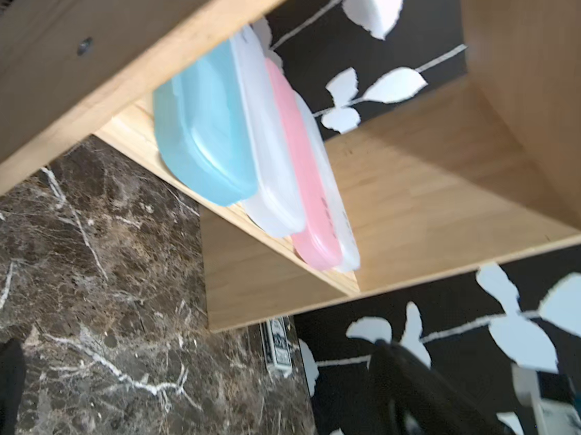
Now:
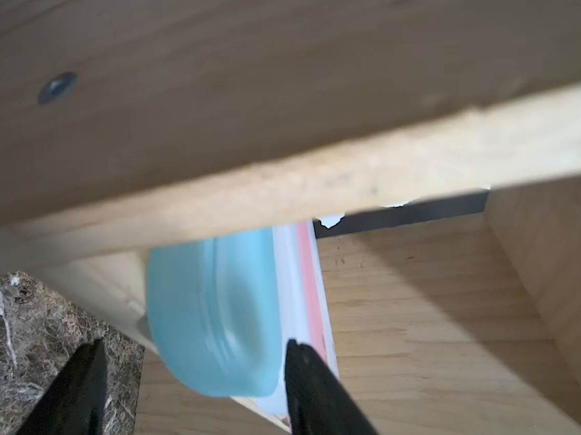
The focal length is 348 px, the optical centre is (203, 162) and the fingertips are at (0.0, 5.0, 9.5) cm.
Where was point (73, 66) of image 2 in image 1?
[89, 34]
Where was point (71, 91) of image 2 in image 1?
[93, 44]
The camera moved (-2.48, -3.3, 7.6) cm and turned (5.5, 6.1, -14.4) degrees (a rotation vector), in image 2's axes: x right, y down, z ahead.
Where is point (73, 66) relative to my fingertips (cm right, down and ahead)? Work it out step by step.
Match in image 1: (89, 34)
Lens distortion: small, but non-square pixels can throw off triangulation
Estimated depth ≈ 8.4 cm
Right of the camera = (x - centre x) * depth / focal length = (73 - 203) * 8.4 / 348 = -3.1 cm
Down from the camera = (y - centre y) * depth / focal length = (66 - 162) * 8.4 / 348 = -2.3 cm
From the fingertips = (right, down, depth) - fingertips = (-3.1, -2.3, 8.4) - (0.0, 5.0, 9.5) = (-3.1, -7.3, -1.1) cm
Between the fingers? no
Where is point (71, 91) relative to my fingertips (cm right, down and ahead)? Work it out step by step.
Match in image 1: (93, 44)
Lens distortion: small, but non-square pixels can throw off triangulation
Estimated depth ≈ 7.7 cm
Right of the camera = (x - centre x) * depth / focal length = (71 - 203) * 7.7 / 348 = -2.9 cm
Down from the camera = (y - centre y) * depth / focal length = (91 - 162) * 7.7 / 348 = -1.6 cm
From the fingertips = (right, down, depth) - fingertips = (-2.9, -1.6, 7.7) - (0.0, 5.0, 9.5) = (-2.9, -6.6, -1.8) cm
Between the fingers? no
